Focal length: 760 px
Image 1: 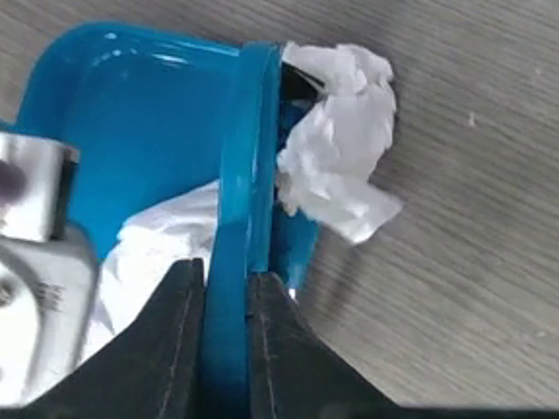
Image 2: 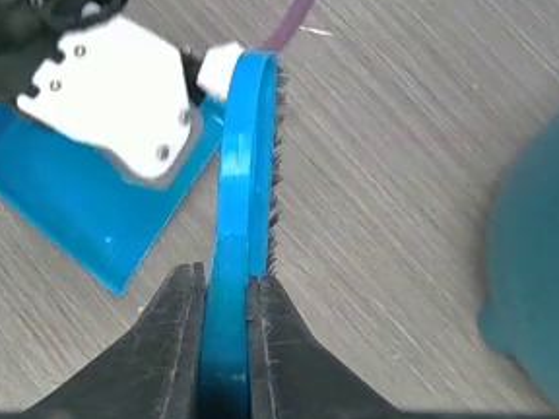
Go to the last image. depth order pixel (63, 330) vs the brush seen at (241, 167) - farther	Pixel (63, 330)
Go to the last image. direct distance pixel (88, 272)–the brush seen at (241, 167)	10.4 inches
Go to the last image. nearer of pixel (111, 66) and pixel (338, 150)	Pixel (111, 66)
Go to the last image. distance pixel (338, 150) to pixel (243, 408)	14.0 inches
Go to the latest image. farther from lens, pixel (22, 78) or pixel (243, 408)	Pixel (22, 78)
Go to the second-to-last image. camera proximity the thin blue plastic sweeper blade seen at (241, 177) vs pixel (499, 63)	The thin blue plastic sweeper blade seen at (241, 177)
